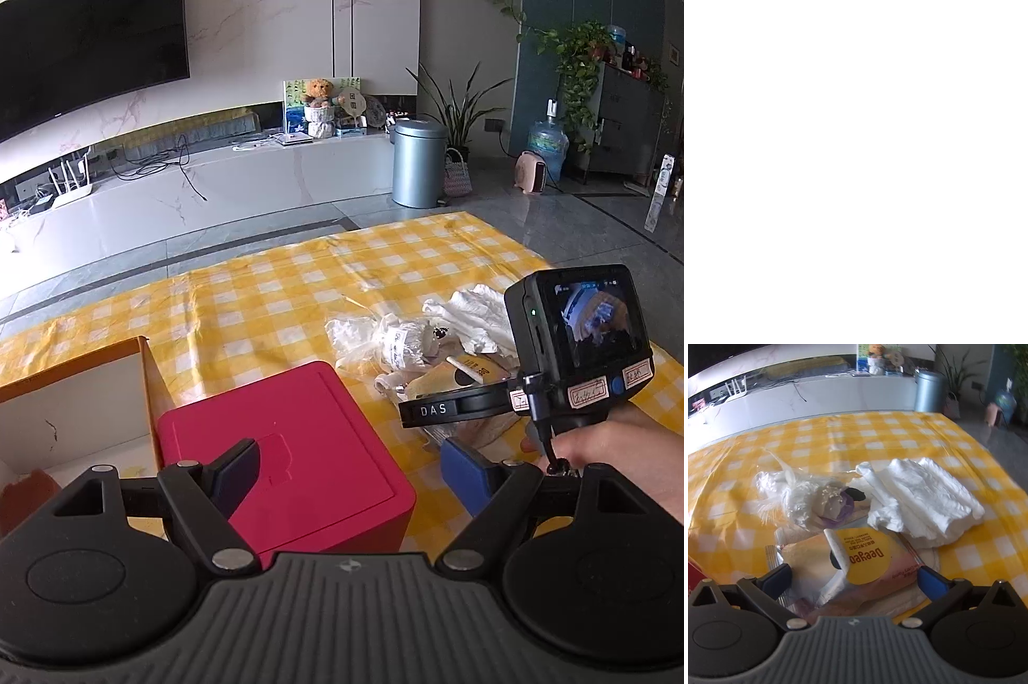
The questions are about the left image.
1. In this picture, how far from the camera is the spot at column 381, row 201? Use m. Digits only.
1.768
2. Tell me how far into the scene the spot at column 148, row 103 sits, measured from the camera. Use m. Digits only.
1.339
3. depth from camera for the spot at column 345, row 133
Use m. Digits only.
1.654
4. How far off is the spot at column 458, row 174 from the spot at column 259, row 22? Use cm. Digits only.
121.2
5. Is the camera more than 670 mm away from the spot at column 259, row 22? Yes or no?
Yes
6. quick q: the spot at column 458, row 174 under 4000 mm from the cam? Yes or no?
Yes
